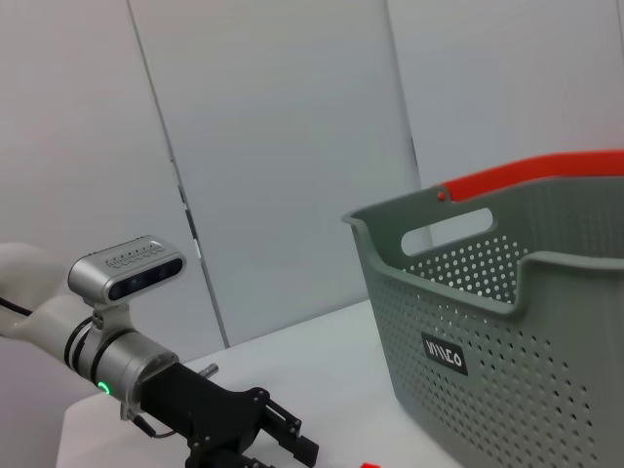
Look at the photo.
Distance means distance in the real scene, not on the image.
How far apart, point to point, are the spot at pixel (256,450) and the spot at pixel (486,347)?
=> around 30.3 centimetres
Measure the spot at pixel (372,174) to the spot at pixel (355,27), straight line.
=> around 22.2 centimetres
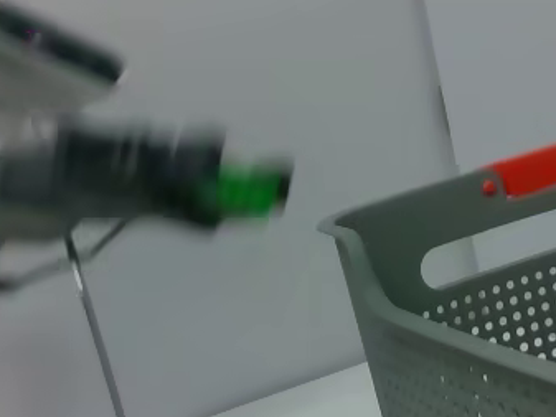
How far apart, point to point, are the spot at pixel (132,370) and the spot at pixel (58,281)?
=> around 10.4 centimetres
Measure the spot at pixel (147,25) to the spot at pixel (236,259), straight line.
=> around 22.0 centimetres
